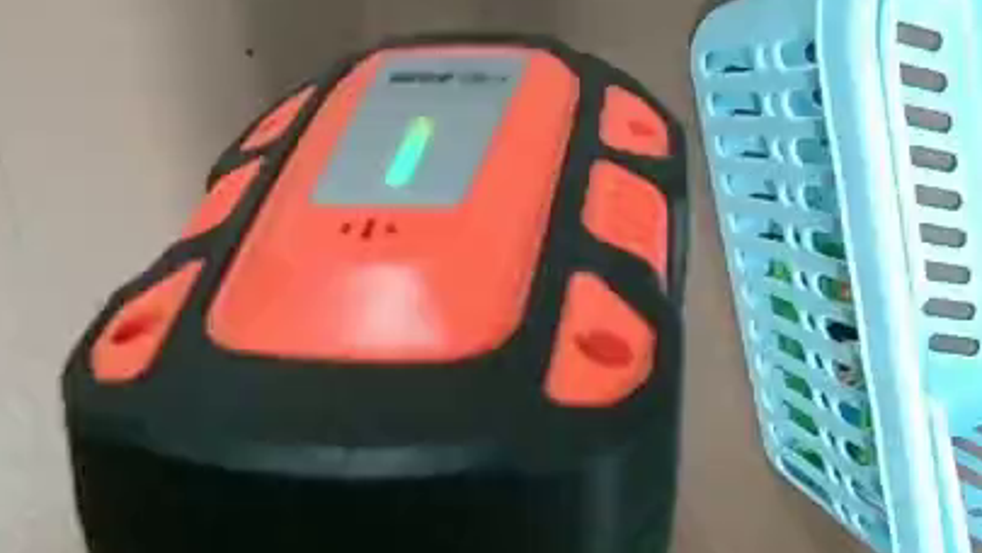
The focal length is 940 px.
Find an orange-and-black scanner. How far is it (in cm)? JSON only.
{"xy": [372, 420], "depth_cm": 8.0}
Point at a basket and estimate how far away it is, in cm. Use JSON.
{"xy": [975, 122], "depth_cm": 50.6}
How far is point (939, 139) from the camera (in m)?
0.506
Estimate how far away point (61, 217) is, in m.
0.405
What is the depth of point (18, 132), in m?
0.395
